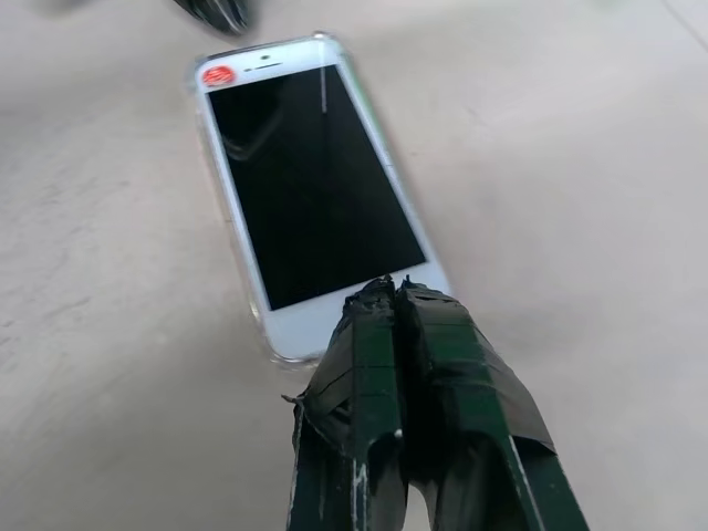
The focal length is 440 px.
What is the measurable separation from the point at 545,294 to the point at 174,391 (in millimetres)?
118

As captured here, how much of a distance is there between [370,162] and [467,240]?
44 millimetres

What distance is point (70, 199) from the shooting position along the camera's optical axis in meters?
0.143

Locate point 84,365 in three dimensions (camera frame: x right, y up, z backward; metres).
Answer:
(-0.077, -0.029, -0.126)

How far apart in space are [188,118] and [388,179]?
75 millimetres

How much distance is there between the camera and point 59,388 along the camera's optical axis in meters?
0.123

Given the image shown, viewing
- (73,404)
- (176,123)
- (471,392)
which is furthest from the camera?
(176,123)

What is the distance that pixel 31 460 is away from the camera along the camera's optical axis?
0.116 metres

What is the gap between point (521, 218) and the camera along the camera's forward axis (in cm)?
15.2

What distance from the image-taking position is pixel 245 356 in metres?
0.128

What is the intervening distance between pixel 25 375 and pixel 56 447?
0.023 meters

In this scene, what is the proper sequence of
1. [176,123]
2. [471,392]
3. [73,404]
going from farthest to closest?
1. [176,123]
2. [73,404]
3. [471,392]

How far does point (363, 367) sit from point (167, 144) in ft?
0.410

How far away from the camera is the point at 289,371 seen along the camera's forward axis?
0.416 feet

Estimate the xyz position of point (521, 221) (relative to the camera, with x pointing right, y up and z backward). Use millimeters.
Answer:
(60, 15, -151)

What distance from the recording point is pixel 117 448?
4.62 inches

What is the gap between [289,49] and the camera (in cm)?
17.0

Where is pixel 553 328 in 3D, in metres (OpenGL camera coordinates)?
(0.065, -0.020, -0.137)

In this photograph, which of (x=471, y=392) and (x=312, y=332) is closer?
(x=471, y=392)

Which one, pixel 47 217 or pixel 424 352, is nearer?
pixel 424 352

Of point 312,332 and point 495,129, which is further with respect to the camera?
point 495,129

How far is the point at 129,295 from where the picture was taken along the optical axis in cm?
13.4
